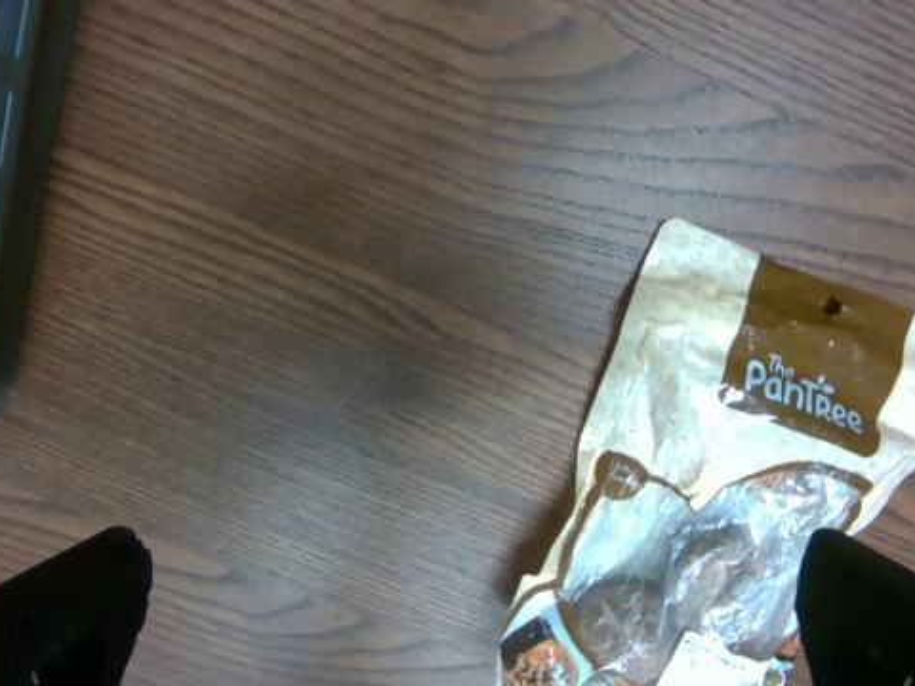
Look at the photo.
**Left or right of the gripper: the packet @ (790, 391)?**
Right, that's it.

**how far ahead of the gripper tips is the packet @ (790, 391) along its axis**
About 0.144 m along the axis.

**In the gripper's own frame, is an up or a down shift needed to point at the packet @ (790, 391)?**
It's down.

